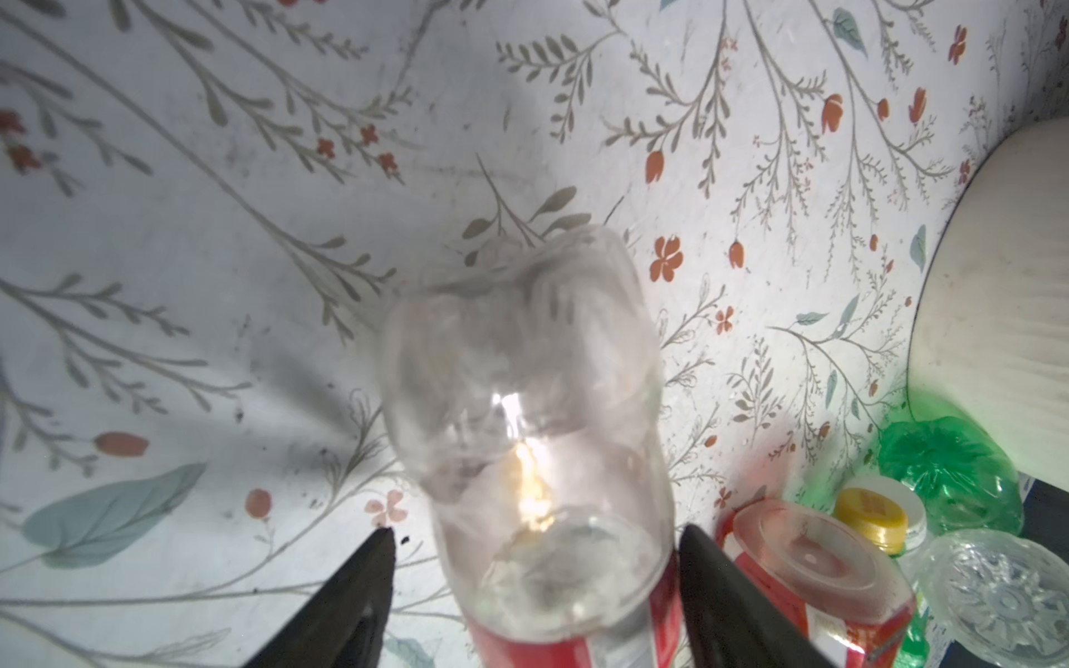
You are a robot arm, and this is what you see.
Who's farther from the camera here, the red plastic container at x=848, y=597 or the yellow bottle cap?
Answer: yellow bottle cap
